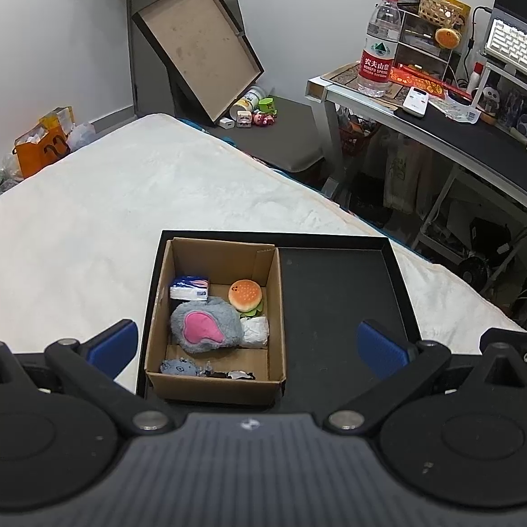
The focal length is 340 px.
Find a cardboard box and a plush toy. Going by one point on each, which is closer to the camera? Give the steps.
Cardboard box: pixel (221, 261), depth ≈ 49.2 cm
Plush toy: pixel (201, 326), depth ≈ 40.7 cm
Depths: 40.7 < 49.2
Closer to the camera: plush toy
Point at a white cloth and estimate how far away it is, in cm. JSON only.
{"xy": [56, 259], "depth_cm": 55.1}
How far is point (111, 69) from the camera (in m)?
1.568
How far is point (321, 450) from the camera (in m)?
0.050
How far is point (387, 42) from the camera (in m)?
0.492
